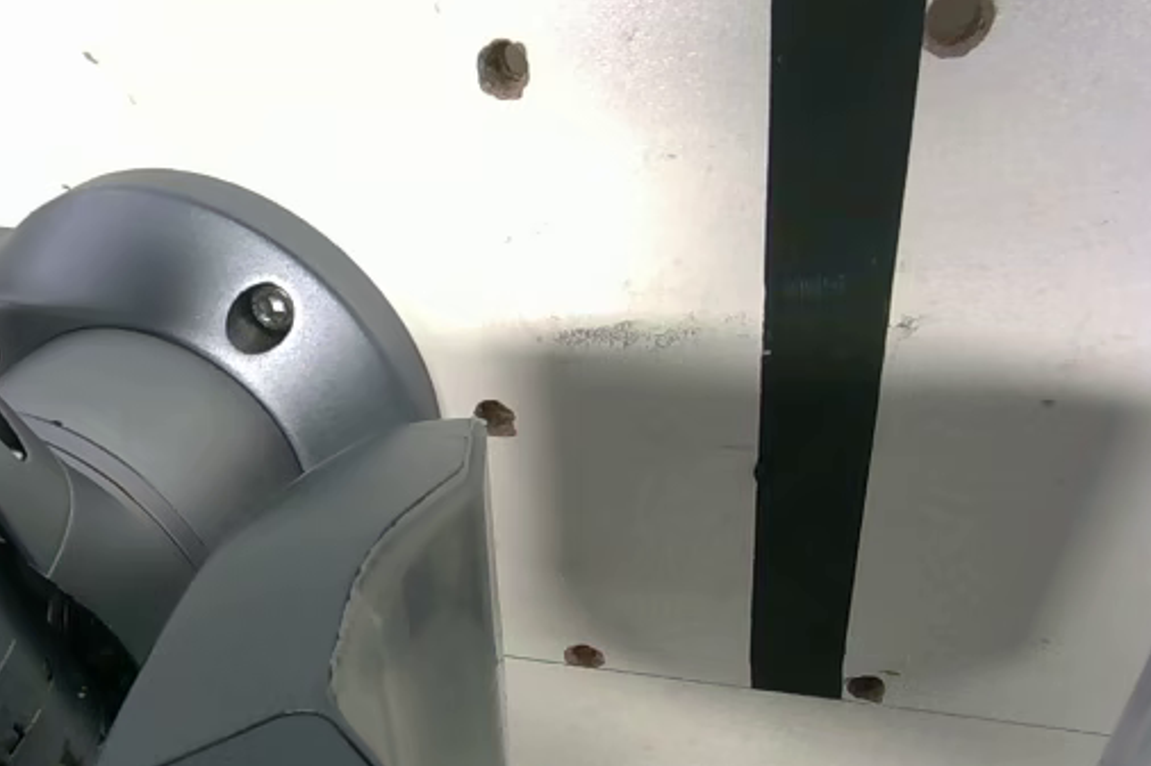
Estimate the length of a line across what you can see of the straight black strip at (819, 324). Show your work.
True size ≈ 2.0 cm
Edges: (765, 318), (887, 332)
Size in pixels = √((887 - 765)² + (332 - 318)²) = 123 px
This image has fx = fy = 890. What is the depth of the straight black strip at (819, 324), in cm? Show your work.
Distance from the camera = focal length × true size / size in pixels = 890 × 2.0 / 123 = 14.5 cm
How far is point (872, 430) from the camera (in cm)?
16.0
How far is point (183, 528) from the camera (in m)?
0.146
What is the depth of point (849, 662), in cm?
19.6
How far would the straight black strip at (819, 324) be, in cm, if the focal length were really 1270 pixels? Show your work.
Distance from the camera = focal length × true size / size in pixels = 1270 × 2.0 / 123 = 20.7 cm
